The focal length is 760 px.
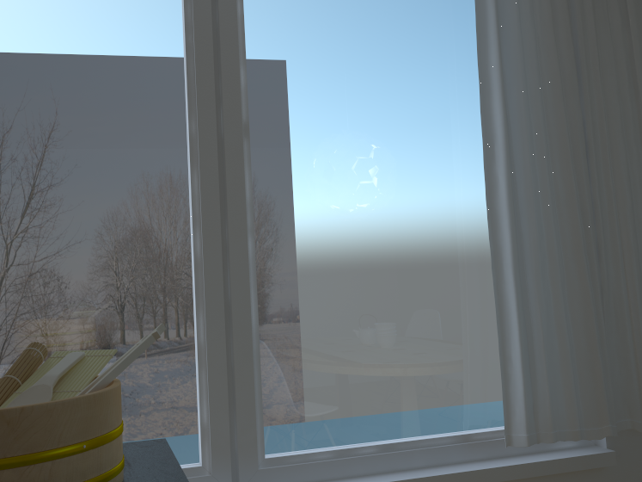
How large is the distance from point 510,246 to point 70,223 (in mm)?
1503

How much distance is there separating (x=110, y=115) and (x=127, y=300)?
0.61 metres

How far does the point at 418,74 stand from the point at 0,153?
1.50 metres

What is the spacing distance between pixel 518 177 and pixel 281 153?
2.84 feet

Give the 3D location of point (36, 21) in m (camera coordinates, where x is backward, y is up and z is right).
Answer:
(-2.43, 0.72, -0.93)

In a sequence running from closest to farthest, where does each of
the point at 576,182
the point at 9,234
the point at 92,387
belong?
1. the point at 92,387
2. the point at 9,234
3. the point at 576,182

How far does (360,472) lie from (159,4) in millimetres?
1733

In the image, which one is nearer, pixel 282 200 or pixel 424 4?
pixel 282 200

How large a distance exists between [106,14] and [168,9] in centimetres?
21

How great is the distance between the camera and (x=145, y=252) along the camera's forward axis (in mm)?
2493

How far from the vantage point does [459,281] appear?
2.83 m

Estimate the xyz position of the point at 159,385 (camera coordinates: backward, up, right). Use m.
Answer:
(-2.48, -0.47, -0.52)

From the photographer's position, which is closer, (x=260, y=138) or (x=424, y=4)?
(x=260, y=138)

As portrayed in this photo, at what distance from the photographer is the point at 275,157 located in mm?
2643

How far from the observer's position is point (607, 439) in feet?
9.38

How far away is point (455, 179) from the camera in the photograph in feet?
9.34

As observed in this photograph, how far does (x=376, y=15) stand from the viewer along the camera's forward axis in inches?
110

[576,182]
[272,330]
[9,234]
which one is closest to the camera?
[9,234]

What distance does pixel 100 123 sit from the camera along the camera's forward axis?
247 cm

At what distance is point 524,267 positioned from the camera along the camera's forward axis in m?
2.76

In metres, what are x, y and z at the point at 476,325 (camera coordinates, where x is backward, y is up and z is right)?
(-2.83, -0.31, 0.57)

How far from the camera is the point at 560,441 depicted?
9.41 feet

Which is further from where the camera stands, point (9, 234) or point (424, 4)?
point (424, 4)
